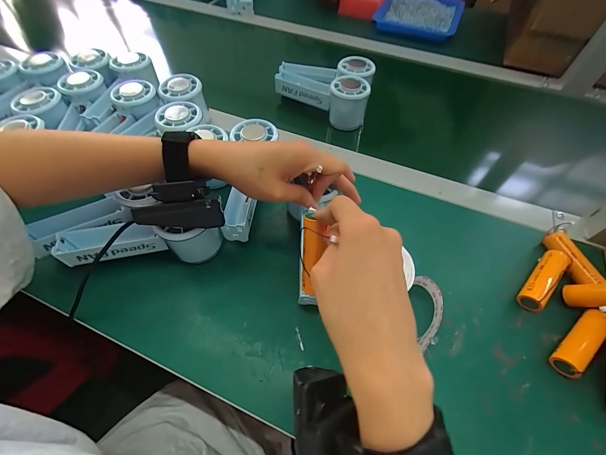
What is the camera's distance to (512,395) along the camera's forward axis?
0.243 meters

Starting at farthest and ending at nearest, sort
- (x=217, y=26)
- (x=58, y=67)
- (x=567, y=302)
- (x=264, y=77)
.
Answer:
(x=264, y=77)
(x=217, y=26)
(x=58, y=67)
(x=567, y=302)

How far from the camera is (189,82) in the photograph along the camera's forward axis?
395 mm

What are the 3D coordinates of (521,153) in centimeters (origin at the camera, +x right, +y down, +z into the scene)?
(50.3, -17.1, 66.1)

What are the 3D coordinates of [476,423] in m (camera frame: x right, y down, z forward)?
(0.143, 0.162, 0.233)

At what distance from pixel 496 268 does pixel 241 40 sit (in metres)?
0.707

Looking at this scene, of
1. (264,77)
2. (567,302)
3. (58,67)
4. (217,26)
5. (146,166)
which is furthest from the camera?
(264,77)

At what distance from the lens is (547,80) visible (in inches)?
20.93

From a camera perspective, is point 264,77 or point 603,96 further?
point 264,77

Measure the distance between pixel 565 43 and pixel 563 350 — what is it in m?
0.531

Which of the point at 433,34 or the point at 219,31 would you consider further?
the point at 219,31

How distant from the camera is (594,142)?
55.9 centimetres

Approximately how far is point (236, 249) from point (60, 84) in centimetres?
34.4

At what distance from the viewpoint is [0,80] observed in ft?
1.327

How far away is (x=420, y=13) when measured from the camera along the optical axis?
26.57 inches

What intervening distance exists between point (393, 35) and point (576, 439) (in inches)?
27.57

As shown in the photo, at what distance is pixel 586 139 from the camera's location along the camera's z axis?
0.564 meters

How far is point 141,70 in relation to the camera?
424 mm

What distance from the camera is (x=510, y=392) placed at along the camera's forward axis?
9.63 inches

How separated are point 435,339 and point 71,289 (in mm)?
363

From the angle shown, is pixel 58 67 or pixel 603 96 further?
pixel 603 96

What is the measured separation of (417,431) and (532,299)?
0.718 ft

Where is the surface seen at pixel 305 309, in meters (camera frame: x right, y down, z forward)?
(0.002, 0.082, 0.286)
